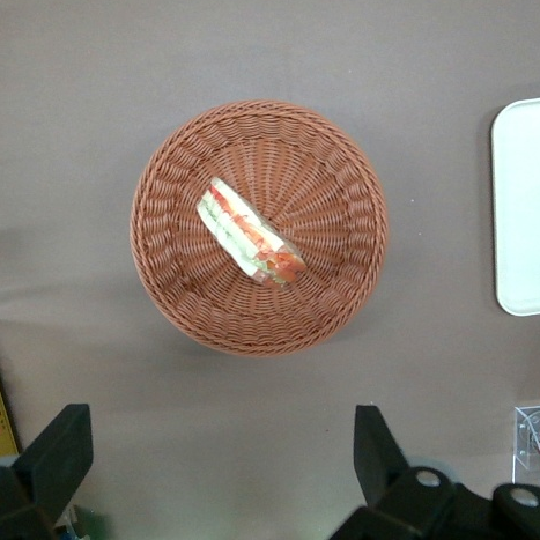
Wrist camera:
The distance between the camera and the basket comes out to five hundred fifty-four millimetres.
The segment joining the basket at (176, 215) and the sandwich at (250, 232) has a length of one hundred thirty-three millimetres.
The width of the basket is two hundred ninety-five millimetres.
